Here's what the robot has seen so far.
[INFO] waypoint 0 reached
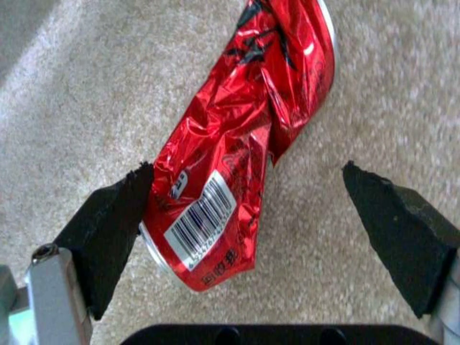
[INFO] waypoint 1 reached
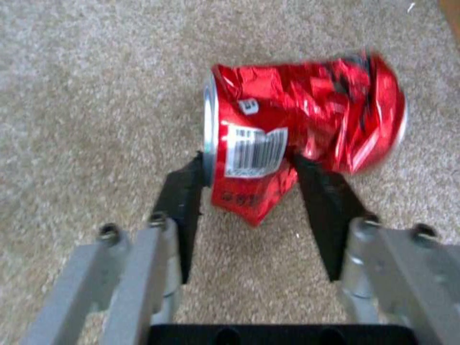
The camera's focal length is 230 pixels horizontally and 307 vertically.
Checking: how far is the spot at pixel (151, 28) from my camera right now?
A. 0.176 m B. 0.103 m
A
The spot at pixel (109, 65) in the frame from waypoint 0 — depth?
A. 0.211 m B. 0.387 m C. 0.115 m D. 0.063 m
A
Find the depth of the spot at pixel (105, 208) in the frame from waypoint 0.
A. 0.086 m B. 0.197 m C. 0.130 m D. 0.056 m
A
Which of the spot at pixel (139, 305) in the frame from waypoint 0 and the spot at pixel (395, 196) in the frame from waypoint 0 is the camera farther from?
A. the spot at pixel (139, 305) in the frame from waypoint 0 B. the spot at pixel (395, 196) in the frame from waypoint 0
A
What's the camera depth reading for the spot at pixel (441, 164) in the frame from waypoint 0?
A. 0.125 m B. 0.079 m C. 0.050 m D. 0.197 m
A
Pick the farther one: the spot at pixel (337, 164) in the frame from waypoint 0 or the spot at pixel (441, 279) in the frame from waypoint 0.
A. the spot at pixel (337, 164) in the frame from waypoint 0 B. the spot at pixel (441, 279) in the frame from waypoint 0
A
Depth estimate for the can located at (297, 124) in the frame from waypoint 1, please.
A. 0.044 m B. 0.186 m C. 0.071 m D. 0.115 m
D
